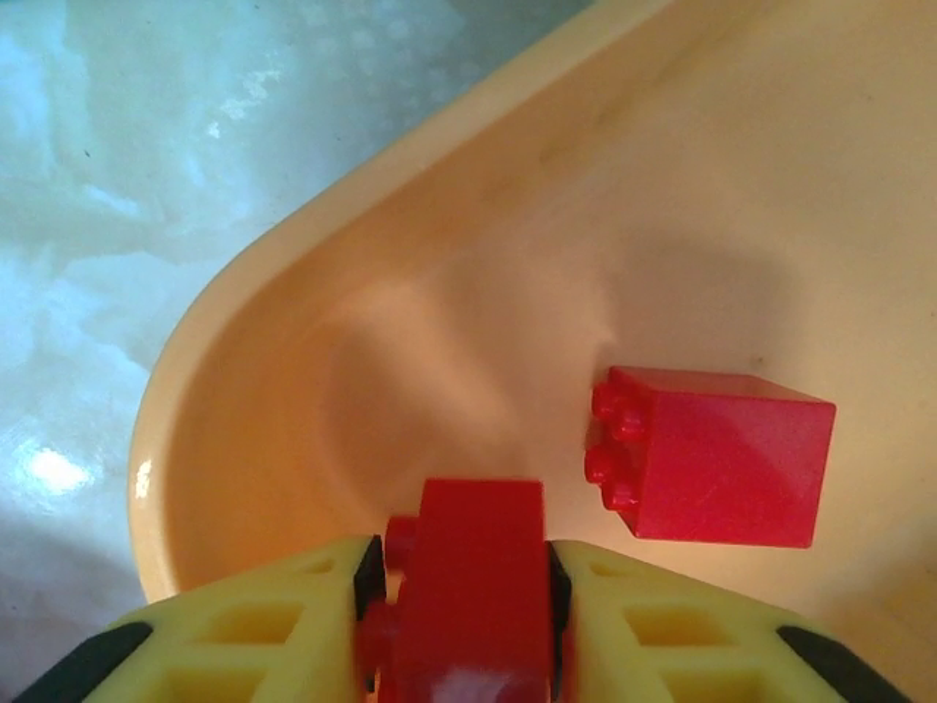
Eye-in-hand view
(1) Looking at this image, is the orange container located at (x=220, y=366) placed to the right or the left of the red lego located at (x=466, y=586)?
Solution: left
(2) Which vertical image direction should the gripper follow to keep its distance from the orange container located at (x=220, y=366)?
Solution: down
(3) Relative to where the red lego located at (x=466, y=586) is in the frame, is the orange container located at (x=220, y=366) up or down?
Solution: up
